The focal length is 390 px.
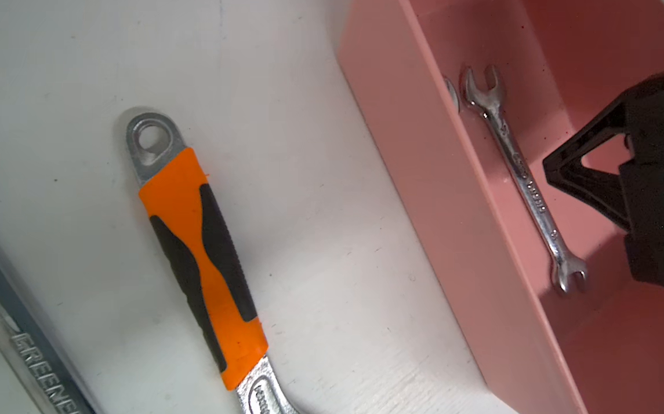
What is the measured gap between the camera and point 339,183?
0.210 m

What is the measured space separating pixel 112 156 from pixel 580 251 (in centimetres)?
27.2

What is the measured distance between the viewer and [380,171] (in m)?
0.217

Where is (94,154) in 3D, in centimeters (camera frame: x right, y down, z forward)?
(-10.3, -2.1, 18.5)

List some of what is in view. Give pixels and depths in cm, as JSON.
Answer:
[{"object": "orange-handled adjustable wrench", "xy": [209, 255], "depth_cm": 17.8}]

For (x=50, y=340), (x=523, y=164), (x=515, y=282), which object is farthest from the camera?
(x=523, y=164)

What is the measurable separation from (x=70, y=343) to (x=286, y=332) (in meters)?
0.089

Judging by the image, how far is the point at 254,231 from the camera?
197 millimetres

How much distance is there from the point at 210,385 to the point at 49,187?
0.349ft

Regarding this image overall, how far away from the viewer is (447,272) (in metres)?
0.198

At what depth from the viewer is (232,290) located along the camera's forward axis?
179 millimetres

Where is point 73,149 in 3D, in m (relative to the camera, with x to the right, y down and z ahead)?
(-0.110, -0.023, 0.184)

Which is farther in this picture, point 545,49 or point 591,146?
point 545,49

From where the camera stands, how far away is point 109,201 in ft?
0.605

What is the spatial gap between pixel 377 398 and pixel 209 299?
3.93 inches

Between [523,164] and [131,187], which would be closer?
[131,187]

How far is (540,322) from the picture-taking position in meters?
0.134

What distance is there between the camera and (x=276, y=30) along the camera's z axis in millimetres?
212
